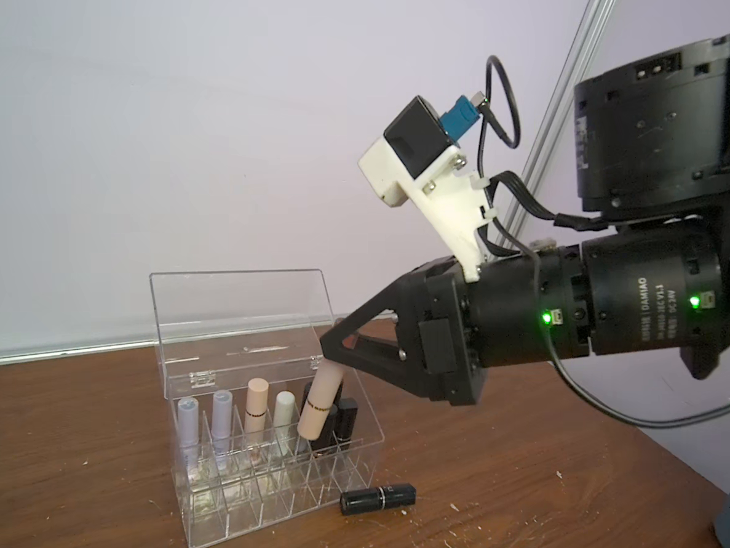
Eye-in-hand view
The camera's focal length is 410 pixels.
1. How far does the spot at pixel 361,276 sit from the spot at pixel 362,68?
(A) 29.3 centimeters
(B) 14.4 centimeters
(A)
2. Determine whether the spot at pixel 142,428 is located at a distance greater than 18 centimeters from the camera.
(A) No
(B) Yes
(B)
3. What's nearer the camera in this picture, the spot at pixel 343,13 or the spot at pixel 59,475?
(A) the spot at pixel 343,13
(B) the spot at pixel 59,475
(B)
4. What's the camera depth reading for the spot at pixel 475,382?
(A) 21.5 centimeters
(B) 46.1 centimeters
(A)
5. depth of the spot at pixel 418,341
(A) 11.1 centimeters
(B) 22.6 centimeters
(B)
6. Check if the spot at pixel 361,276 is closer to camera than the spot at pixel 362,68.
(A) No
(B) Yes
(A)
